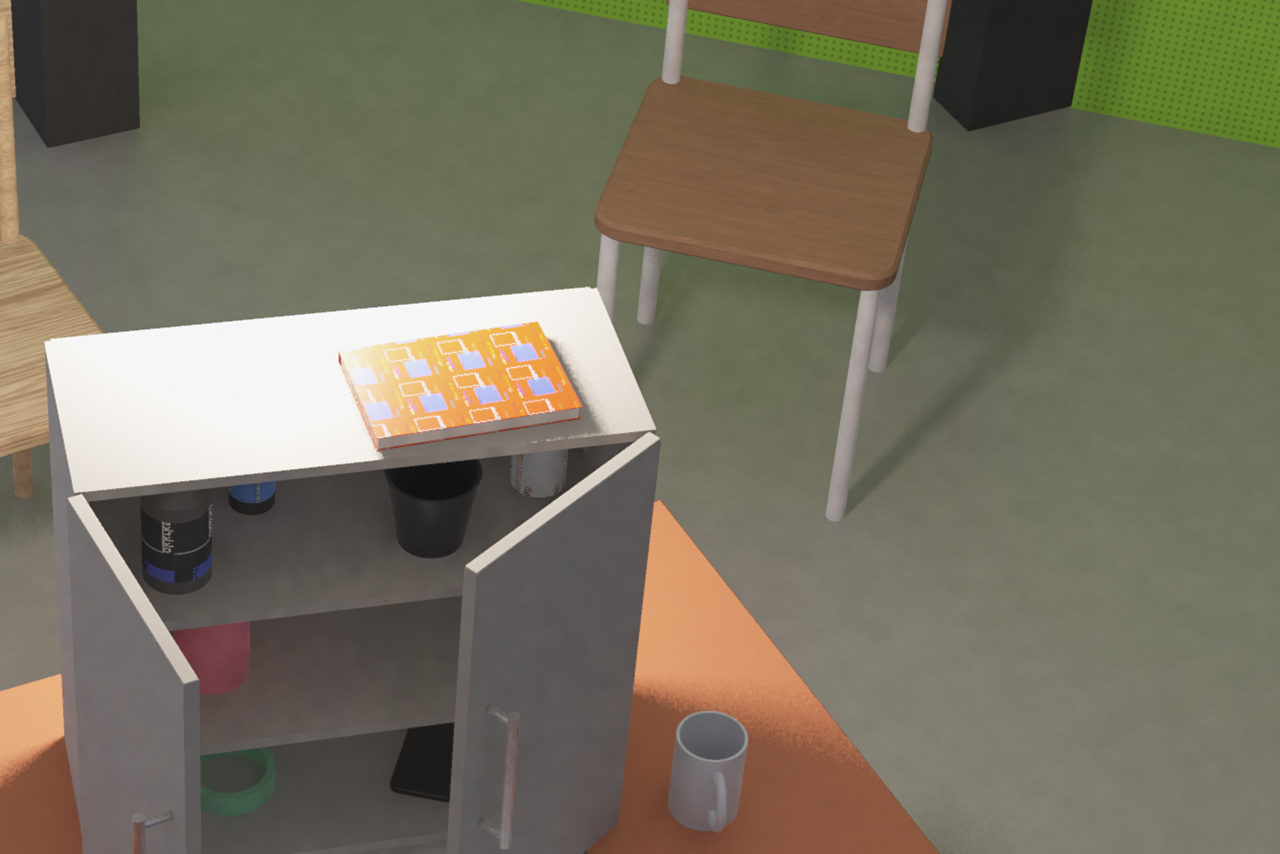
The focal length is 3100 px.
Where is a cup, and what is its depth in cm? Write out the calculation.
Location: (433, 505)
Edge pixels: (392, 515), (472, 506)
Size in the image = √((472 - 392)² + (515 - 506)²) = 81 px
Real size ≈ 7.5 cm
Depth = focal length · real size / size in the image = 3100 · 7.5 / 81 = 287.0 cm
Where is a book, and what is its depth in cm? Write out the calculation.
Location: (458, 385)
Edge pixels: (355, 400), (561, 368)
Size in the image = √((561 - 355)² + (400 - 368)²) = 208 px
Real size ≈ 19.3 cm
Depth = focal length · real size / size in the image = 3100 · 19.3 / 208 = 287.6 cm
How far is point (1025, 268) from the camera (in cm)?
519.3
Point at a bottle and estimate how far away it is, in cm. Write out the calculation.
Location: (177, 540)
Edge pixels: (141, 541), (211, 541)
Size in the image = 211 - 141 = 70 px
Real size ≈ 6.2 cm
Depth = focal length · real size / size in the image = 3100 · 6.2 / 70 = 274.6 cm
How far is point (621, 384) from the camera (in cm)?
284.1
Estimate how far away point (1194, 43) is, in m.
5.45
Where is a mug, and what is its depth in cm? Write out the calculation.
Location: (707, 770)
Edge pixels: (700, 830), (715, 711)
Size in the image = √((715 - 700)² + (830 - 711)²) = 120 px
Real size ≈ 12.0 cm
Depth = focal length · real size / size in the image = 3100 · 12.0 / 120 = 310.0 cm
